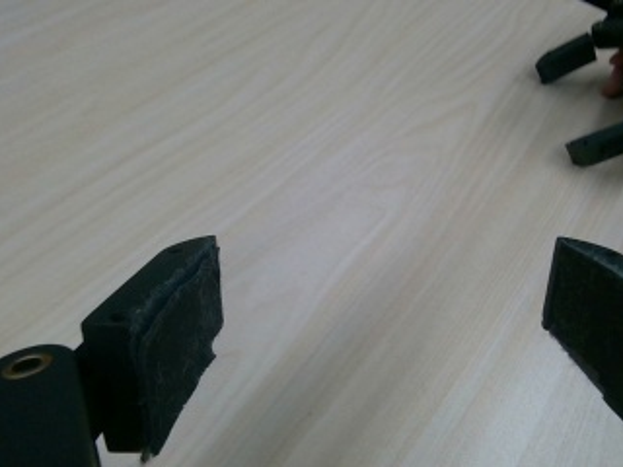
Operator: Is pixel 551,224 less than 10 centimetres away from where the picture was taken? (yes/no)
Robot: no
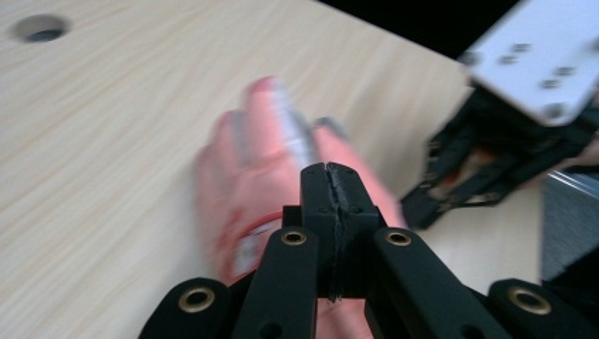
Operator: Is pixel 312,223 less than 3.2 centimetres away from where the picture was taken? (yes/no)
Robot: no
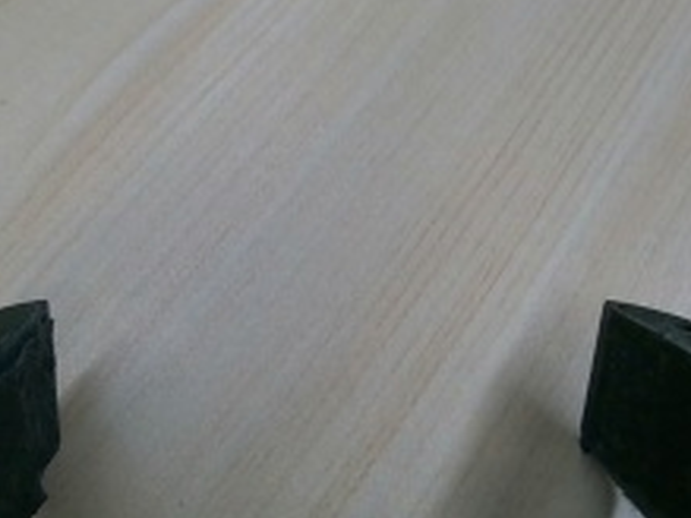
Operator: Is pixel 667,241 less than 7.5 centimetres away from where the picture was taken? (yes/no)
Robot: no
